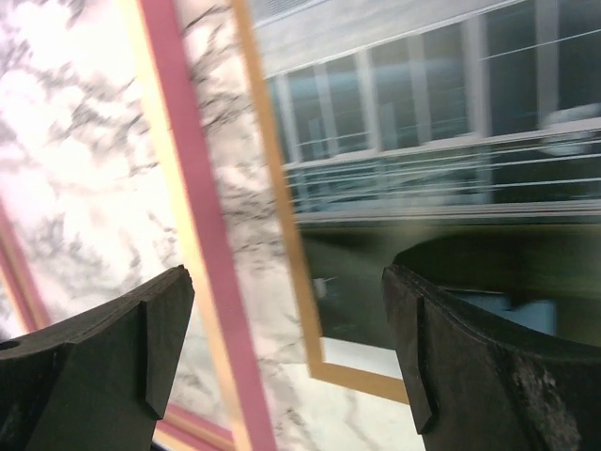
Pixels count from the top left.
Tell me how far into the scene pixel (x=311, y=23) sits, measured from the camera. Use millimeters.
123

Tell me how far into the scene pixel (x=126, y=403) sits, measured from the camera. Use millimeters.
94

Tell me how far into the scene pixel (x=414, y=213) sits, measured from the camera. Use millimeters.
127

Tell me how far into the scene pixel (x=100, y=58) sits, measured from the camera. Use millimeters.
192

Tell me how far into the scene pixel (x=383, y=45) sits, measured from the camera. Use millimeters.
114

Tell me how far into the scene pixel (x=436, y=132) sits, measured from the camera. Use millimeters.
115

